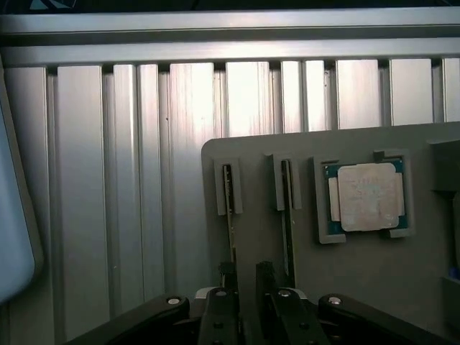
**If I'm looking through this camera, how far away is the square silver processor (millimetres)? Roughly is fine.**
Somewhere near 182 mm.

**Hey, how wide's the square silver processor (millimetres)? Roughly is fine.**
Around 48 mm across.

